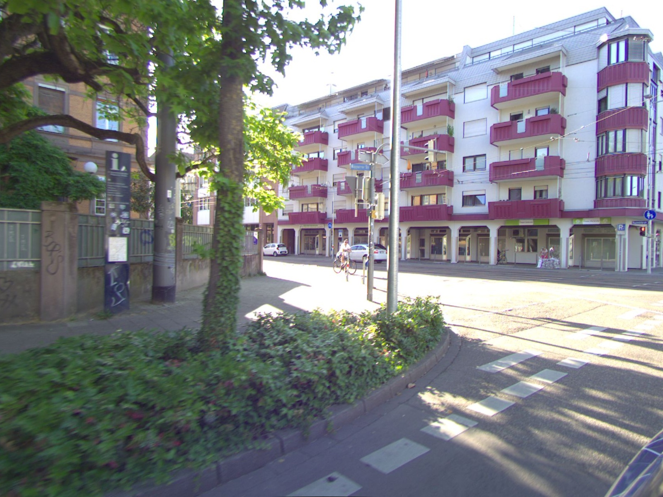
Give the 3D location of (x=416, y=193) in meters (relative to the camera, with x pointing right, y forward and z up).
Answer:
(7.63, 36.94, 4.75)

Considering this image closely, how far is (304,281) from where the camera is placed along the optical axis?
1505 centimetres

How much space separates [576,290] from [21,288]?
47.6 feet

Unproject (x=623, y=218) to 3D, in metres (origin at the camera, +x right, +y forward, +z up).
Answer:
(18.70, 26.59, 1.87)

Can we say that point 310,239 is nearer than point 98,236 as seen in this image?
No

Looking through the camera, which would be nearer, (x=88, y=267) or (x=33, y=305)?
(x=33, y=305)

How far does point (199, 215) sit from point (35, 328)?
58694mm

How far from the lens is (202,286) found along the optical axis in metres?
12.0

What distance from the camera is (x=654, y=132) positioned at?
3017 centimetres

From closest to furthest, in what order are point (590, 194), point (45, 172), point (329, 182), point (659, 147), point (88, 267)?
point (88, 267) → point (45, 172) → point (590, 194) → point (659, 147) → point (329, 182)

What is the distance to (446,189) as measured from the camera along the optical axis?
34964mm

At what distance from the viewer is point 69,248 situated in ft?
22.3

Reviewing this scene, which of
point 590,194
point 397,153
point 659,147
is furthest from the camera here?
point 659,147

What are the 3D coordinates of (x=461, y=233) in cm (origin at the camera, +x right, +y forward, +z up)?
(1196, 3808, 135)

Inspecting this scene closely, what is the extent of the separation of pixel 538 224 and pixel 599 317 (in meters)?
25.0

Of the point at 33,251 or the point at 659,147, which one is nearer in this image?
the point at 33,251

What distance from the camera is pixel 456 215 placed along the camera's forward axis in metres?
33.8

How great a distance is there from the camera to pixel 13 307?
6.34 meters

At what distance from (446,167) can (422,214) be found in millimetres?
4227

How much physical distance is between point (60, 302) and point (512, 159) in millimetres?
29468

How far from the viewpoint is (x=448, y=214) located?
1325 inches

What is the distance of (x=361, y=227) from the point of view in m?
44.1

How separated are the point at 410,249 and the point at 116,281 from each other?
3663cm
